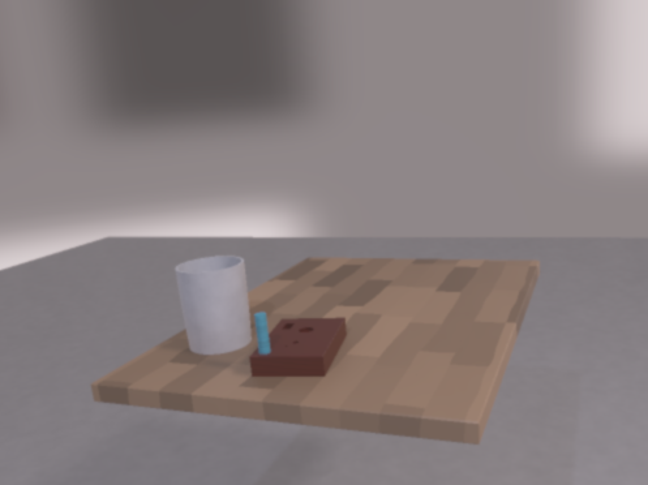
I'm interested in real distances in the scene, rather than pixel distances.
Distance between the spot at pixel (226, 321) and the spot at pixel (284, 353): 145 millimetres
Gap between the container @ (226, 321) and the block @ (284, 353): 48 millimetres
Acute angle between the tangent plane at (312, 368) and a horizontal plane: 90°
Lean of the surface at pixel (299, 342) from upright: 90°
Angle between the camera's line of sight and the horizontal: 12°
